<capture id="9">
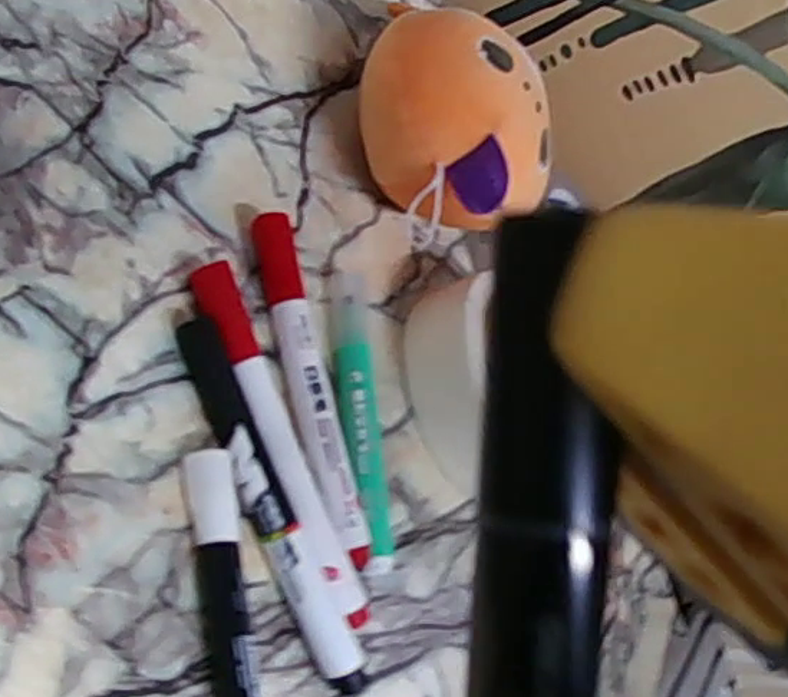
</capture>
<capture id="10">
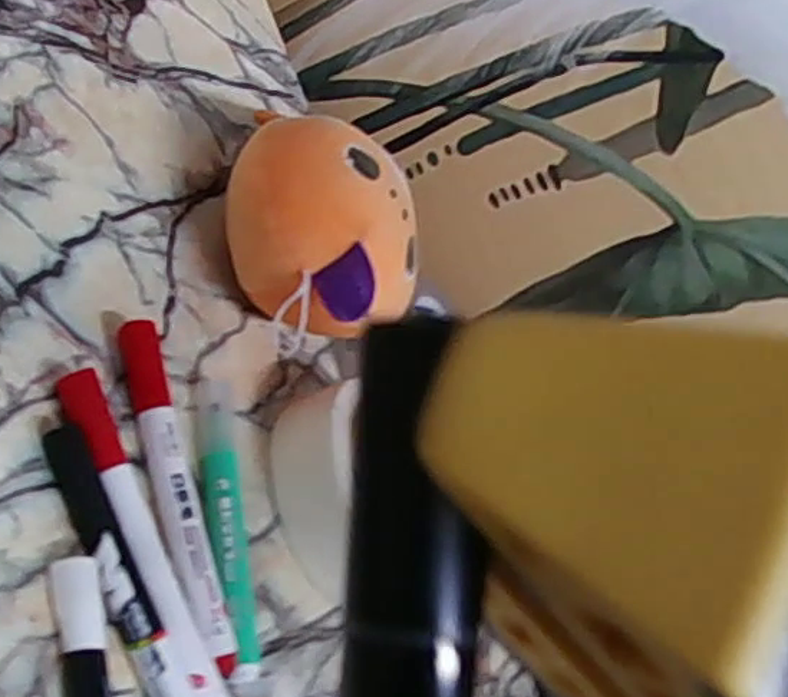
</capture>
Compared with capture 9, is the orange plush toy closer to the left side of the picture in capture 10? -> yes
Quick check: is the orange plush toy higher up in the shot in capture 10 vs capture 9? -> no
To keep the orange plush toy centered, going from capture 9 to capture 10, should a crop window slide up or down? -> down
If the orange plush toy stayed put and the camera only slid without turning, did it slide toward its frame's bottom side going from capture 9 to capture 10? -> no
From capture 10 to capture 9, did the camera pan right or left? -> left
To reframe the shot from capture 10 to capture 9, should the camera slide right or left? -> left
